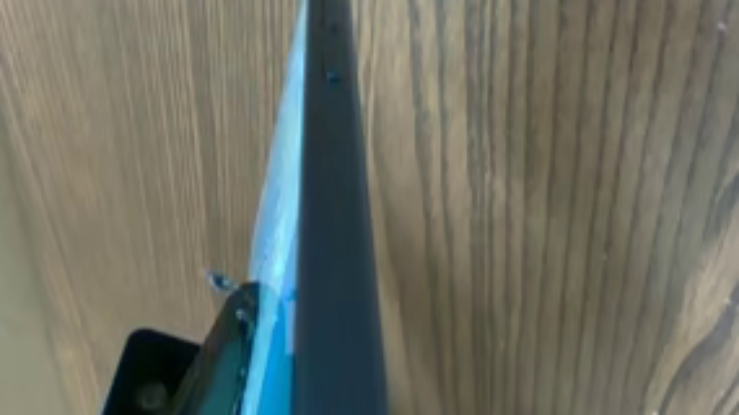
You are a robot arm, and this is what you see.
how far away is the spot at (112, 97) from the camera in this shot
0.406 metres
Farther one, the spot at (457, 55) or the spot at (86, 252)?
the spot at (86, 252)
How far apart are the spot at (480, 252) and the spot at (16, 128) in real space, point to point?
0.300 metres
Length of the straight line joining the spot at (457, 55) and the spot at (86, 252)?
0.295 metres
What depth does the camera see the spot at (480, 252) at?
0.316 metres
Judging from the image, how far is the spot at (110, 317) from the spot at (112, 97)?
0.164 metres
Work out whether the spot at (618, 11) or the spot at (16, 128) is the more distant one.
the spot at (16, 128)
